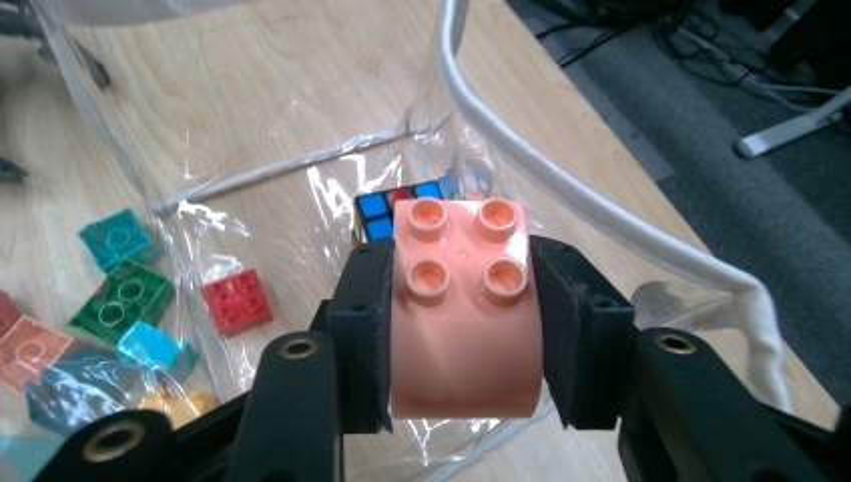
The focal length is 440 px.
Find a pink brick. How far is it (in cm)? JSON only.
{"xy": [462, 302], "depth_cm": 9.1}
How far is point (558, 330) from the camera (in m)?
0.081
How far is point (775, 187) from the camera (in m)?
1.367
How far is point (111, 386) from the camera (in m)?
0.240
